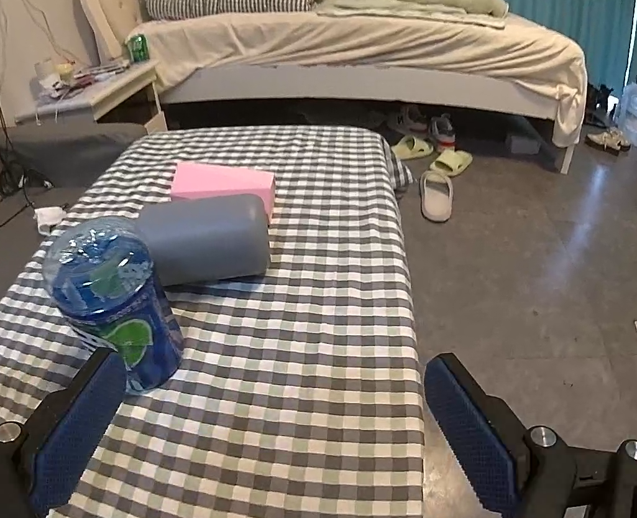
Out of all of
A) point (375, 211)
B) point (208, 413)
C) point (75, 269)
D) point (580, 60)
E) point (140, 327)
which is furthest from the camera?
point (580, 60)

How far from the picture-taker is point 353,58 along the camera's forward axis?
1.296 metres

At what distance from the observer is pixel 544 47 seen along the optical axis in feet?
3.703

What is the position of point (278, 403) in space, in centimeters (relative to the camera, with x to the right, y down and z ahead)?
(-2.5, 9.4, 23.6)

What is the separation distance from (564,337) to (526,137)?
112.4 cm

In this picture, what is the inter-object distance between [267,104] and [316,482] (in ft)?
6.274

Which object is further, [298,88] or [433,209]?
[298,88]

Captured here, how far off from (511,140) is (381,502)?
176.4 centimetres

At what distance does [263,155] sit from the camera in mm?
496

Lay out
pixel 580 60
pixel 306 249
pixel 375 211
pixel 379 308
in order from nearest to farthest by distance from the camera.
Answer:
pixel 379 308 < pixel 306 249 < pixel 375 211 < pixel 580 60

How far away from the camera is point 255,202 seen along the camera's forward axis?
297 mm

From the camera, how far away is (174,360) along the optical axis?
248mm

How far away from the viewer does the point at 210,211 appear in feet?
0.941

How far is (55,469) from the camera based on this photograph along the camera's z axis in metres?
0.058

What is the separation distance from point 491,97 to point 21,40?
5.858ft

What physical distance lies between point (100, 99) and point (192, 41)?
53.6 cm

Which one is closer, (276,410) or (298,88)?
(276,410)

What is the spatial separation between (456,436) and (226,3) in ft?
5.606

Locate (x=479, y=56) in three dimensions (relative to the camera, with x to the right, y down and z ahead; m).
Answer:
(0.627, -0.744, 1.211)

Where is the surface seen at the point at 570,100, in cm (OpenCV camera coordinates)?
(104.2, -61.6, 120.9)

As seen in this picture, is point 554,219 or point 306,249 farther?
point 554,219

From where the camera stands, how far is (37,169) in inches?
32.81

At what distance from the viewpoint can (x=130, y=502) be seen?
0.176m
